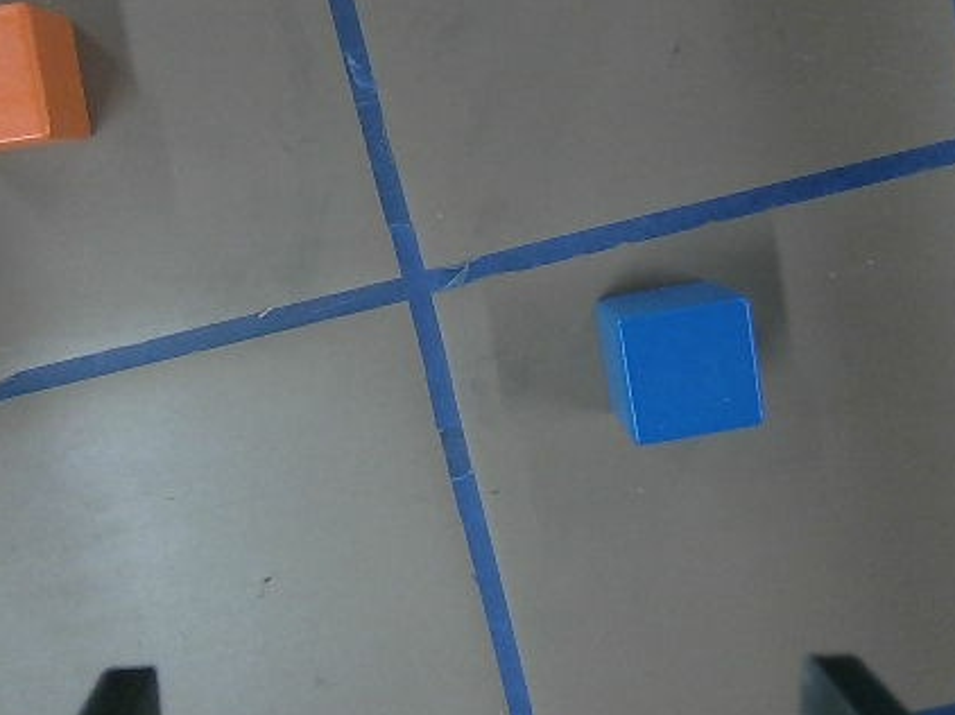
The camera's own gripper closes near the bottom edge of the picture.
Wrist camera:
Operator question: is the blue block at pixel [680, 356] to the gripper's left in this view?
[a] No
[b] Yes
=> [a]
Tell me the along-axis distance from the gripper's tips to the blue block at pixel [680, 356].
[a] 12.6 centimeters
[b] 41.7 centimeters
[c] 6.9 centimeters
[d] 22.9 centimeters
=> [d]
